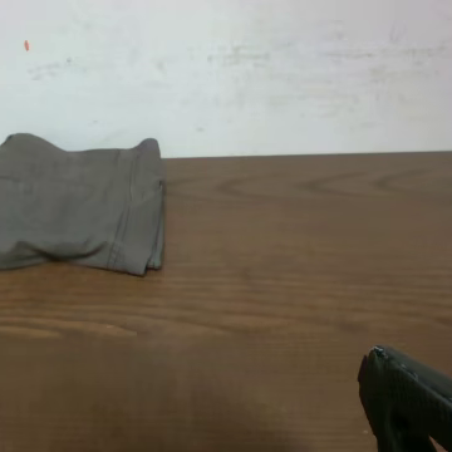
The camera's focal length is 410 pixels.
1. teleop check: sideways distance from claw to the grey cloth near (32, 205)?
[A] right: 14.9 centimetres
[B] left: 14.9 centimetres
[B] left: 14.9 centimetres
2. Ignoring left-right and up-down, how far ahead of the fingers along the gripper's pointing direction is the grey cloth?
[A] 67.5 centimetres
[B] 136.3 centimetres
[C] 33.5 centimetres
[C] 33.5 centimetres
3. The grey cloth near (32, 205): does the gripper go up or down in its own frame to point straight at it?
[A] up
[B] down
[B] down
